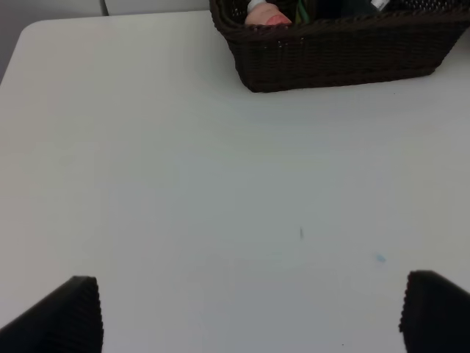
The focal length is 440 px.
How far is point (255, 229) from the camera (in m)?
0.408
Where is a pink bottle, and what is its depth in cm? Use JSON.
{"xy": [264, 12], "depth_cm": 49.1}
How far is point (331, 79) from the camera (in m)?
0.506
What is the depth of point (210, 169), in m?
0.452
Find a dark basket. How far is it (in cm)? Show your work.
Pixel: (331, 59)
Endpoints: (228, 45), (452, 45)
Apparent size = 452 - 228 = 224 px
Actual size: about 23.7 cm
Distance from the camera = focal length * actual size / apparent size = 440 * 23.7 / 224 = 46.6 cm
